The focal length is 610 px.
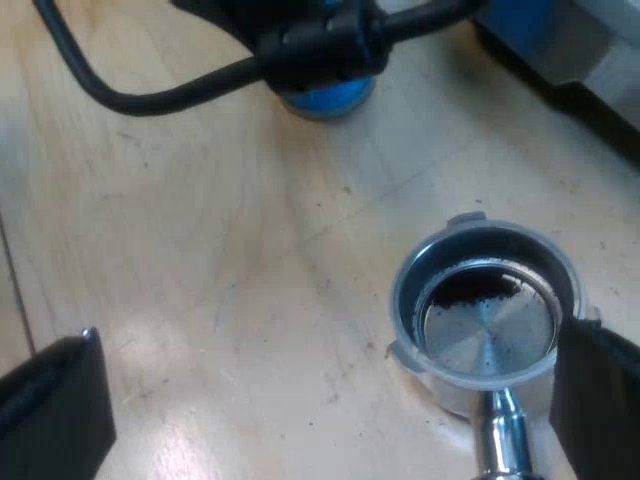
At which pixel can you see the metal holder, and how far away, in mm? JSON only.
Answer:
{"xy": [485, 310], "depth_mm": 215}

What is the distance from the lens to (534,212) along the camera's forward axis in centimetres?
24.3

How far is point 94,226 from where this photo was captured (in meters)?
0.279

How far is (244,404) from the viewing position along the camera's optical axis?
225 mm

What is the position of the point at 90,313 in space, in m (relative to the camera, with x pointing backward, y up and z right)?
(-0.256, -0.026, -0.099)

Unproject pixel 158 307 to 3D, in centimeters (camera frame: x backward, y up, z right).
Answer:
(-25.2, -2.3, -7.0)

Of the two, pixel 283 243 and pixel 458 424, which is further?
pixel 283 243

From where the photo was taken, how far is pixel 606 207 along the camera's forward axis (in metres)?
0.239

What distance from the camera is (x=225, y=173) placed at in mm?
281

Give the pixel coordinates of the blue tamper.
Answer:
[325,94]

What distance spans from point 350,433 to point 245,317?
6.2 centimetres

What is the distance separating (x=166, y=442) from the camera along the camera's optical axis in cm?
22.3

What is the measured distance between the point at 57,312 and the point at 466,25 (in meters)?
0.231

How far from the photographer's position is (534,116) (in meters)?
0.267

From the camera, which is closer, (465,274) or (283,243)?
(465,274)

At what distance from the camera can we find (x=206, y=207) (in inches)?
10.76

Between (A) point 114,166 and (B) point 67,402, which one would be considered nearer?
(B) point 67,402

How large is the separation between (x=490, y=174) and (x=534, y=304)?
0.224ft

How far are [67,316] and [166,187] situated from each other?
0.233ft
